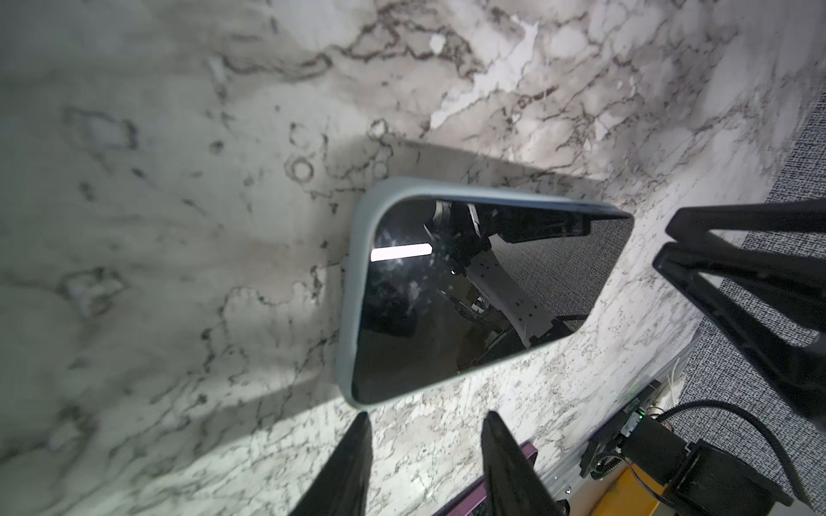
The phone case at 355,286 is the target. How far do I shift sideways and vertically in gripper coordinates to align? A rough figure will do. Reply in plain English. The in-plane displacement from the gripper axis to the phone case at 355,286 amounts to 2 centimeters left and 5 centimeters up.
